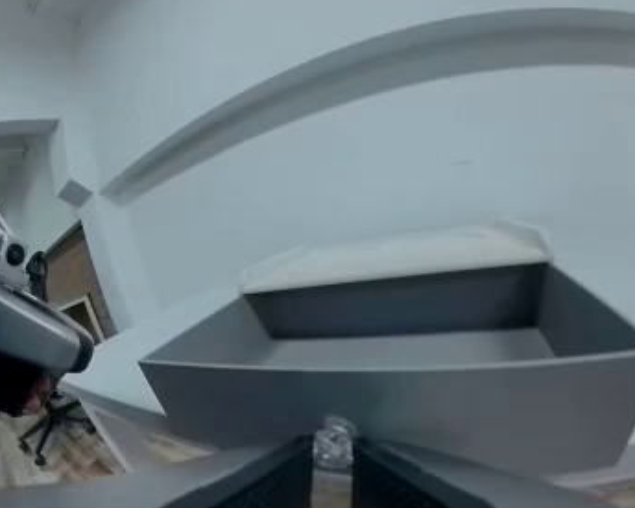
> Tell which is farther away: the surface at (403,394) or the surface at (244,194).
surface at (244,194)
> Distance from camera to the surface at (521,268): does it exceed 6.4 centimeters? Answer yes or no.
yes
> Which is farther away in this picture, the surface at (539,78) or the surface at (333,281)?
surface at (539,78)
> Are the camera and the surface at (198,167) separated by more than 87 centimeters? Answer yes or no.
yes
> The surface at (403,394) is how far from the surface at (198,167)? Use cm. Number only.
168.1
